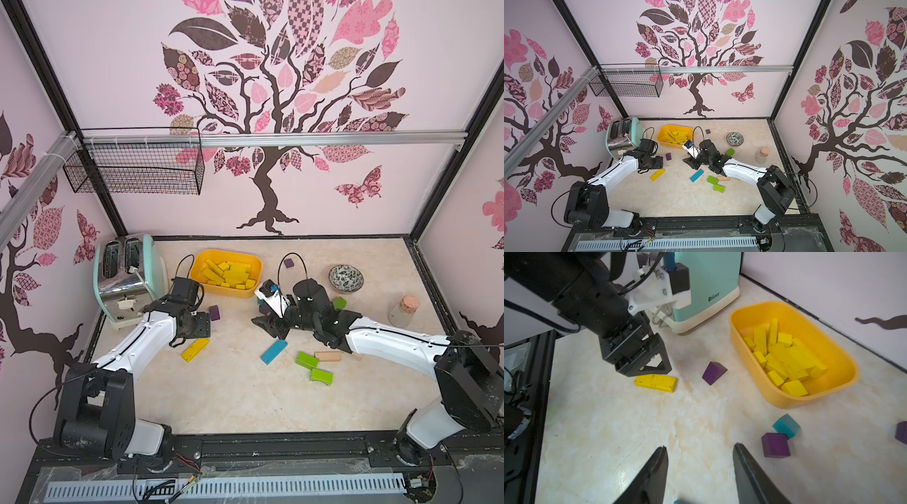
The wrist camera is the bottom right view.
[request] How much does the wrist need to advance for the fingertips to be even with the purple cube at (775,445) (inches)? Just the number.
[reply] 3.3
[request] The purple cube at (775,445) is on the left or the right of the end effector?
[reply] right
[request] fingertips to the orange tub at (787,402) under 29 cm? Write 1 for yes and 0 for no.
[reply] 1
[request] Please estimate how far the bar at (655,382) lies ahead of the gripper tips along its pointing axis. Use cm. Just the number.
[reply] 20.3
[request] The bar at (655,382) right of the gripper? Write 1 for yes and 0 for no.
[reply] 0
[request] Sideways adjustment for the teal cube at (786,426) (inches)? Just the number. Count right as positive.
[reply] +5.3
